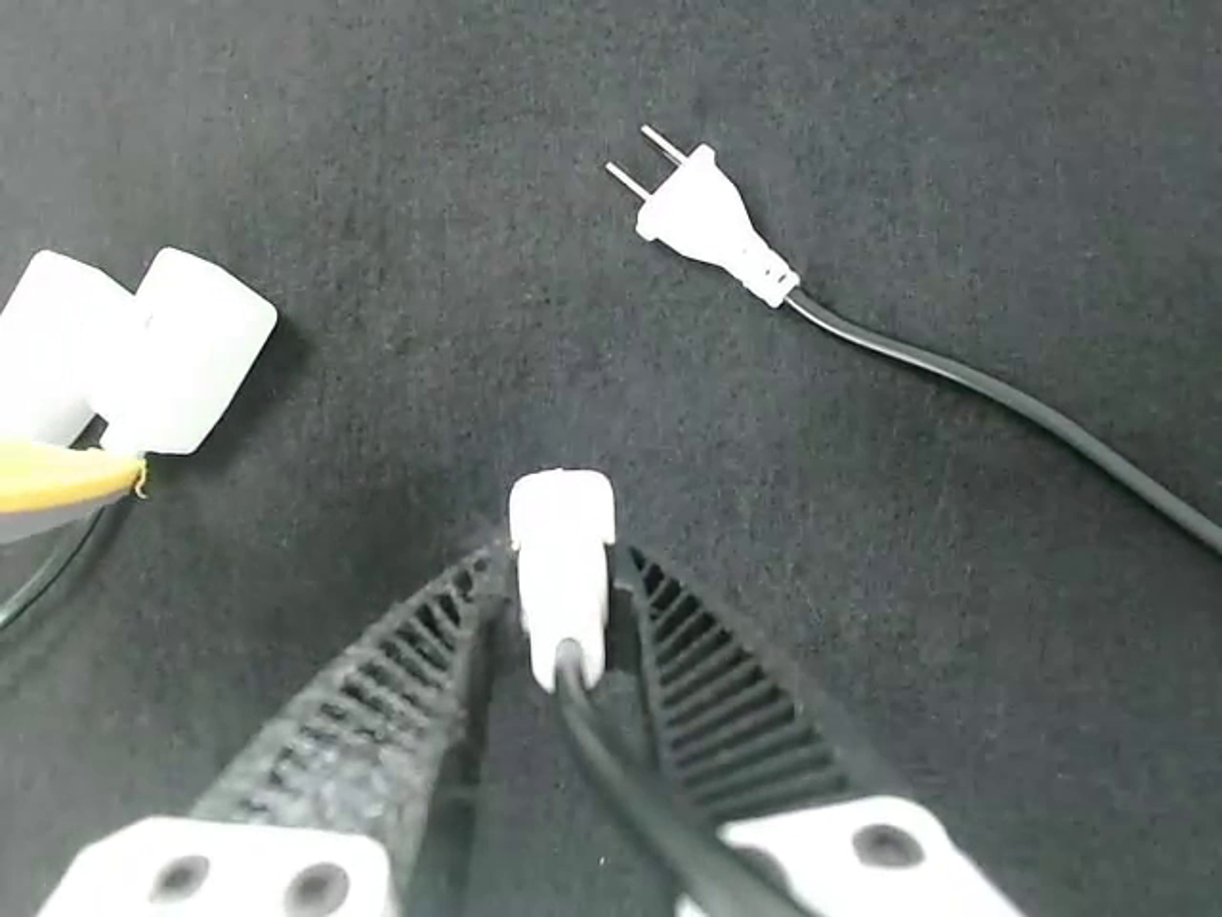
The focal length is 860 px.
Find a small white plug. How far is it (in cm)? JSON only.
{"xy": [564, 562], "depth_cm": 12.4}
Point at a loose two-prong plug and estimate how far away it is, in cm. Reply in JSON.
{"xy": [705, 218], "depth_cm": 20.6}
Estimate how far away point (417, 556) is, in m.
0.216
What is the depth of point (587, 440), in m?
0.211
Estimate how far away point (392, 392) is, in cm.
22.3
